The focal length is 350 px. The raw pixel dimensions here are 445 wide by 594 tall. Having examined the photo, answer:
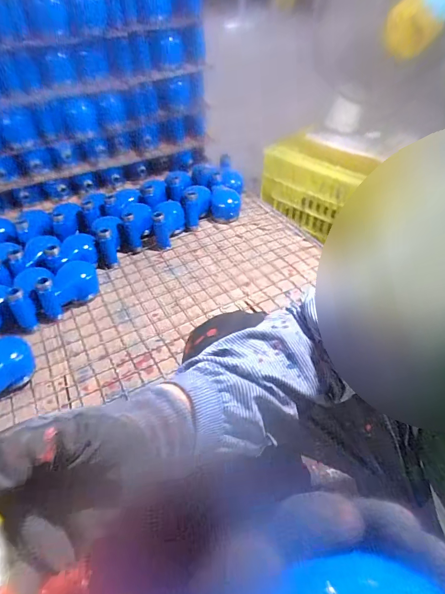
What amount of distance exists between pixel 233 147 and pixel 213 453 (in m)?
1.48

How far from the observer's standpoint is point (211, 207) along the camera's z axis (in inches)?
37.34

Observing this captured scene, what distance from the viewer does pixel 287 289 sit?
782 mm

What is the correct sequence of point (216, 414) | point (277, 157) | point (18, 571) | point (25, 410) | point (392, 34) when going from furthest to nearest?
point (277, 157), point (392, 34), point (25, 410), point (216, 414), point (18, 571)

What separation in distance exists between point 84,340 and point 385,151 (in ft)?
2.88

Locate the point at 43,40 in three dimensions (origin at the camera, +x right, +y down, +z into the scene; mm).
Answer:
(-383, -548, 758)

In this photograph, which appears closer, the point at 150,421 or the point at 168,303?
the point at 150,421

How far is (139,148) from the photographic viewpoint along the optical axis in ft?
3.37

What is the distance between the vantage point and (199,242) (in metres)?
0.92

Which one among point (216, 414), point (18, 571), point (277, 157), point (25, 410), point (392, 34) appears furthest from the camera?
point (277, 157)

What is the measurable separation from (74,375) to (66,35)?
73.3 centimetres

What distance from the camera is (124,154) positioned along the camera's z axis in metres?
1.02

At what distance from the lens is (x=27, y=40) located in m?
0.74

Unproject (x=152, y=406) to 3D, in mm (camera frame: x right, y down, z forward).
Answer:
(-49, 75, 245)

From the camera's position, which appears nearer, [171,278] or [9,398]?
[9,398]

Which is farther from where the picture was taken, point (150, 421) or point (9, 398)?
point (9, 398)

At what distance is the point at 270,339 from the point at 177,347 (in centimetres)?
39.4

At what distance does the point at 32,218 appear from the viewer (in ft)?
2.70

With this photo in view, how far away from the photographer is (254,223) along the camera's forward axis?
954 millimetres

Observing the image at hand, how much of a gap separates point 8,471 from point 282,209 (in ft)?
3.54

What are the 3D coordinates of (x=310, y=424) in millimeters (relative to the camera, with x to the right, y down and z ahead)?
(103, 148, 412)

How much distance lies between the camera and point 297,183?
104.1 centimetres

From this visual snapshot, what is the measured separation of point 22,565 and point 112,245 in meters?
0.76
